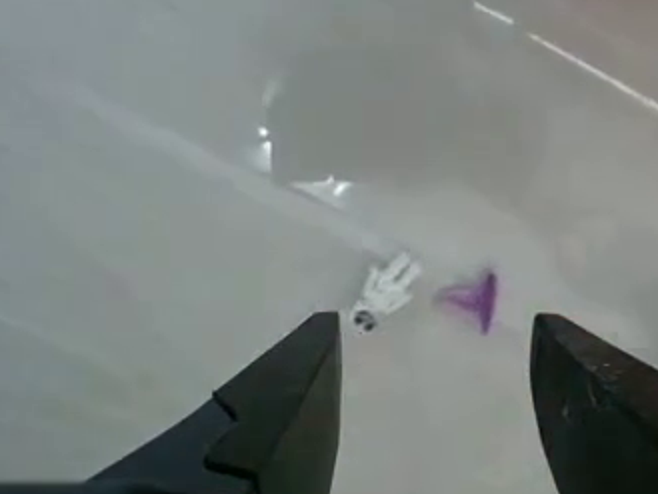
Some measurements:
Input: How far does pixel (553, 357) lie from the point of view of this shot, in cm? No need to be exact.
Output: About 9 centimeters
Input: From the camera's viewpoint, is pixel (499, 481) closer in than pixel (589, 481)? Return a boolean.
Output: False
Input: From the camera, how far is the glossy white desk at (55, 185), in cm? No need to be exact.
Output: About 25 centimeters
